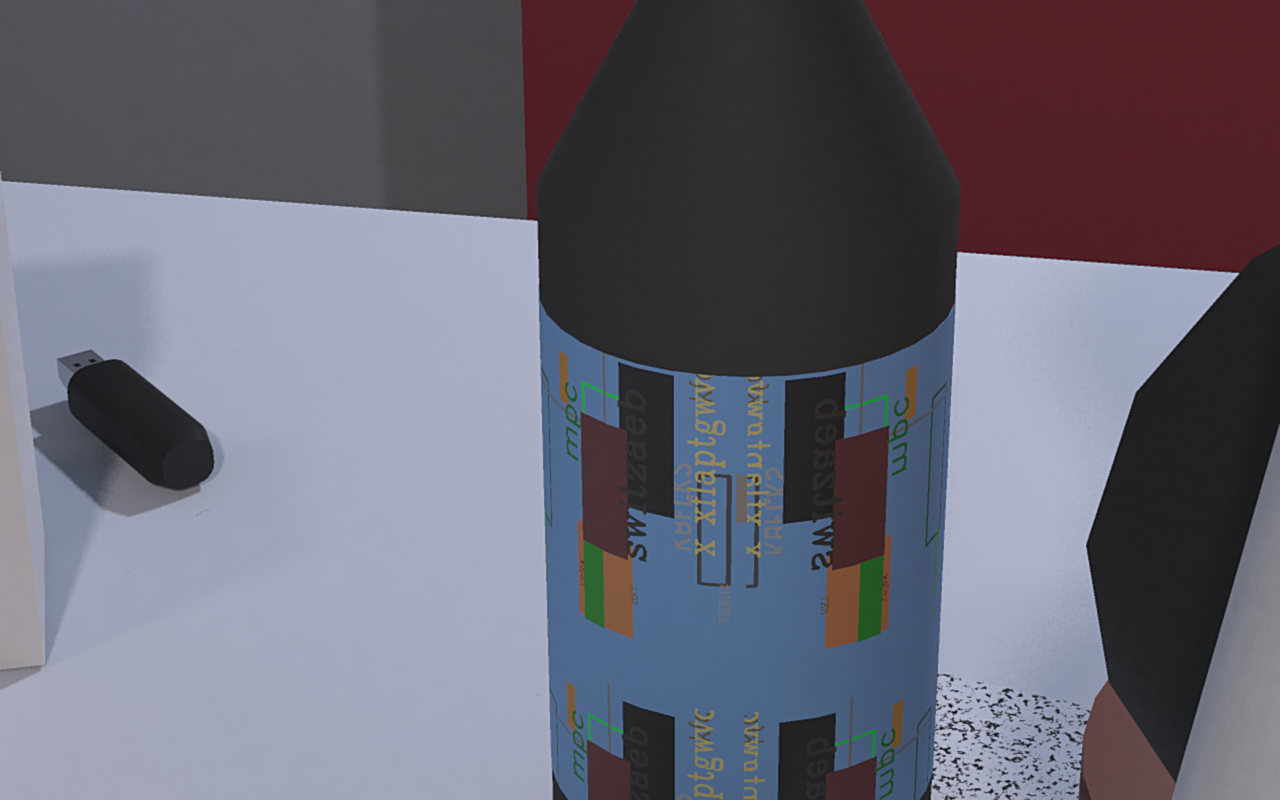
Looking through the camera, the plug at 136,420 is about 21.2in away.
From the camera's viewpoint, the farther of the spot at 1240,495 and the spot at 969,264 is the spot at 969,264.
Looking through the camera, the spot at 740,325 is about 14.2in away.
